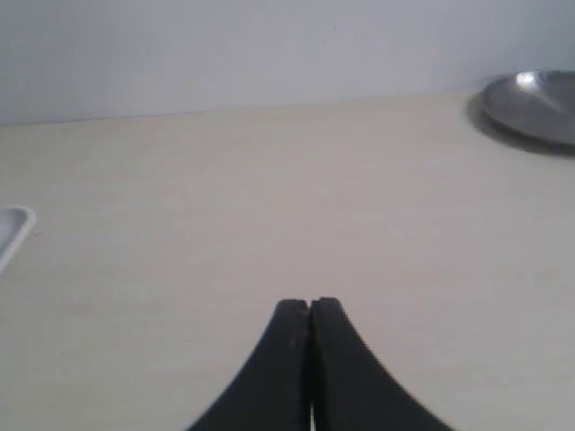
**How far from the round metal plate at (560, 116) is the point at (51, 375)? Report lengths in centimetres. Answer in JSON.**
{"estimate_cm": 57.7}

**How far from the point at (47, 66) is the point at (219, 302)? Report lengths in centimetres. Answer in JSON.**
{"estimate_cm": 42.0}

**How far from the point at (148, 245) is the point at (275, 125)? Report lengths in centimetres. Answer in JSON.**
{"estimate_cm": 25.0}

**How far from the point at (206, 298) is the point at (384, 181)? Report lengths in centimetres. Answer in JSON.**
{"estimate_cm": 21.9}

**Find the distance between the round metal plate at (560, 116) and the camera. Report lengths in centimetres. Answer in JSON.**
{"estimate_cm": 60.8}

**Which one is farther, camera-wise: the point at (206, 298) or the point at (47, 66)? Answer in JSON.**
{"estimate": "point at (47, 66)"}

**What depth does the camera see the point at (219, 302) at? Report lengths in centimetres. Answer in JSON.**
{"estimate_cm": 39.3}

